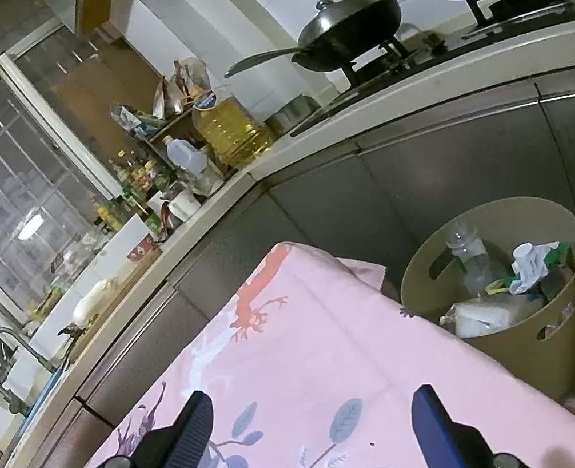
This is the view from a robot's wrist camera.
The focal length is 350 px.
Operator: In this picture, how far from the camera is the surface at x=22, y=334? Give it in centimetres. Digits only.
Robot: 104.2
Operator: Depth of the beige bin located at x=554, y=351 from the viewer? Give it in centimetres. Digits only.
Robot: 25.3
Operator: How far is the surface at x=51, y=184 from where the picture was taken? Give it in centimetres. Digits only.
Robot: 133.9
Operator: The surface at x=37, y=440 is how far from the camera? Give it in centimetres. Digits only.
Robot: 59.4
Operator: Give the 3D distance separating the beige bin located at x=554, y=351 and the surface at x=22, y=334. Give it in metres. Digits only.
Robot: 1.544
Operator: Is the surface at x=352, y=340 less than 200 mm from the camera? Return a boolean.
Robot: false
